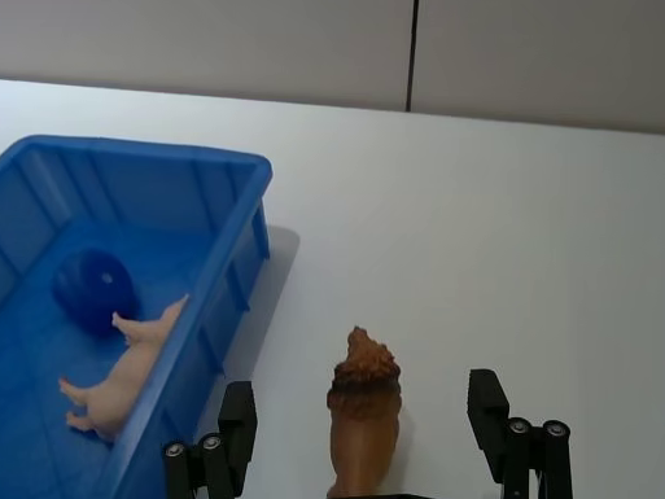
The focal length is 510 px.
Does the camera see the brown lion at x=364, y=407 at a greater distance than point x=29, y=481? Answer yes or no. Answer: No
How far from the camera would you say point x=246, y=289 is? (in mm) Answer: 327 millimetres
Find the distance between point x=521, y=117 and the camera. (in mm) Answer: 473 millimetres
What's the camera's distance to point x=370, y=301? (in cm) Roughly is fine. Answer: 33 centimetres
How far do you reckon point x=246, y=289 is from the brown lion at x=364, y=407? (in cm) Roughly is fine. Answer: 13 centimetres
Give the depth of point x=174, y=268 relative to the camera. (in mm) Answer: 355 millimetres
